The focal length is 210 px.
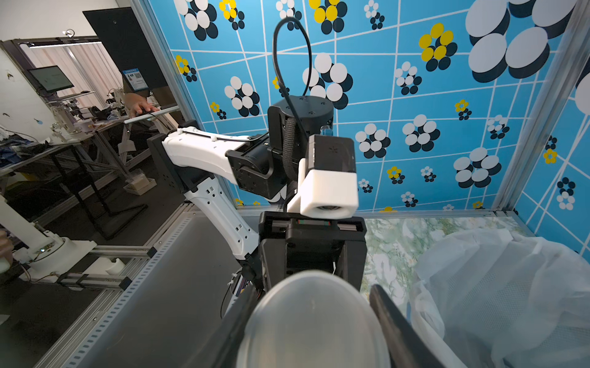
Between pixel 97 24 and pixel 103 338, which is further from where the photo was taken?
pixel 97 24

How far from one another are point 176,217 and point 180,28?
675 millimetres

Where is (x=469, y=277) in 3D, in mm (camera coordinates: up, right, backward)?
(-145, 258, -327)

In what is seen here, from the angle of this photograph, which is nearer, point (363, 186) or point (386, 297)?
point (386, 297)

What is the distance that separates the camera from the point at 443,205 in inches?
28.68

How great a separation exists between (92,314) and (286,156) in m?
0.819

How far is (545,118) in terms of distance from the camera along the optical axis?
1.708 ft

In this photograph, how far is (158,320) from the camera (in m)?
0.566

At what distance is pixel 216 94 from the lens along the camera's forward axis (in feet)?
2.071

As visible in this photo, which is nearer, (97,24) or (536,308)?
(536,308)

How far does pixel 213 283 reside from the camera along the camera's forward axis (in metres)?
0.624

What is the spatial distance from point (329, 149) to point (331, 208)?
34 millimetres

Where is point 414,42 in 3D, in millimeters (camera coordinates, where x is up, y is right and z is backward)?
(308, 257, -493)

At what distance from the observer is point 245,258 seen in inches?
19.97

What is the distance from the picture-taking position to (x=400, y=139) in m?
0.623

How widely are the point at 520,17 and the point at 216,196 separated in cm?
76.1

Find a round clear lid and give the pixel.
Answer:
[313, 322]

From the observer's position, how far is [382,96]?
0.567 metres
